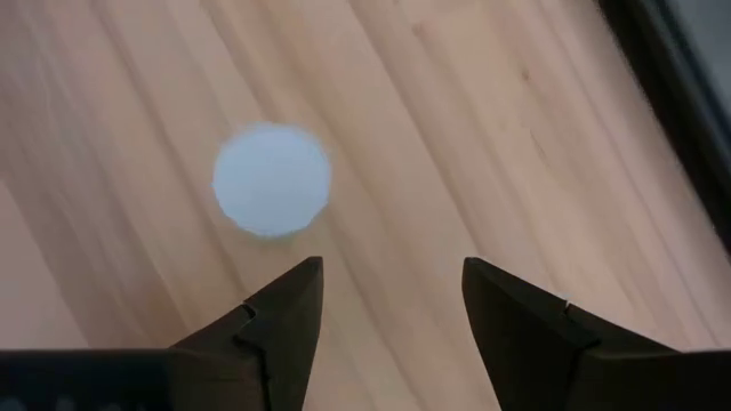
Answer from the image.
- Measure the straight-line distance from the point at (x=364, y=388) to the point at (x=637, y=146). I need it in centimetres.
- 18.8 cm
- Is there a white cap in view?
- Yes
